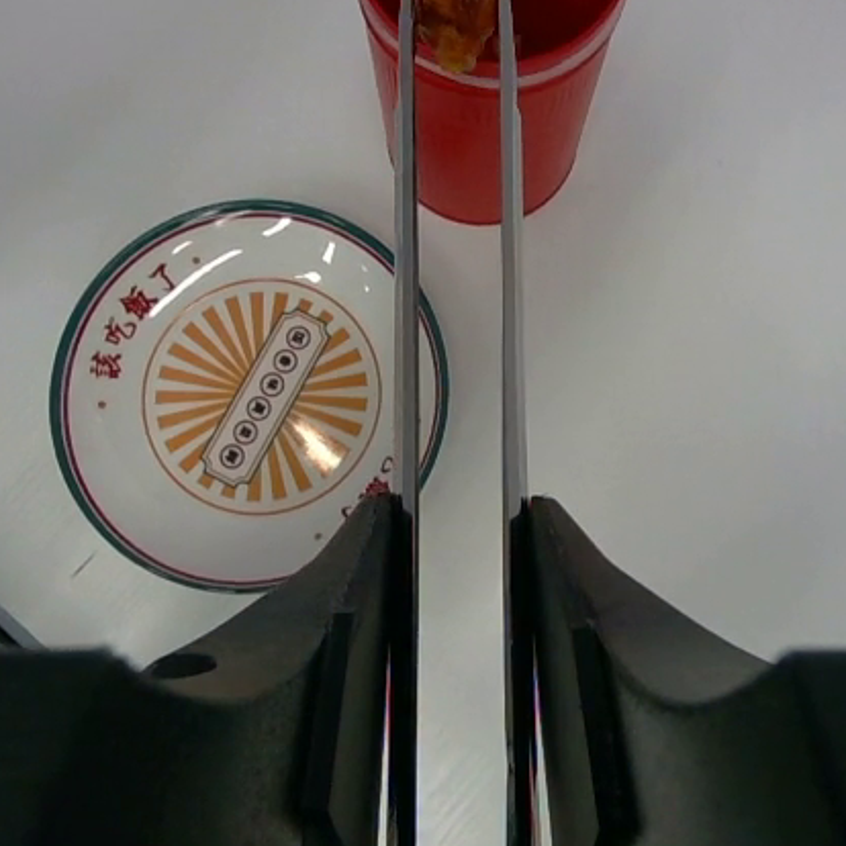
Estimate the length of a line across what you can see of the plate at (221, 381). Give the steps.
True size ≈ 19.6 cm
Edges: (222, 205), (222, 589)
Apparent size = 589 − 205 = 384 px
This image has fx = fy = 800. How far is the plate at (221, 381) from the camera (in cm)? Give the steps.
Depth = focal length × true size ÷ apparent size = 800 × 19.6 ÷ 384 = 40.8 cm
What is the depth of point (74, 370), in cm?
40.3
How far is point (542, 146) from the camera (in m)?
0.360
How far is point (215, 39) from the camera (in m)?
0.451
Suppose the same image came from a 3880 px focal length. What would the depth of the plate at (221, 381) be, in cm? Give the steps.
Depth = focal length × true size ÷ apparent size = 3880 × 19.6 ÷ 384 = 198.0 cm
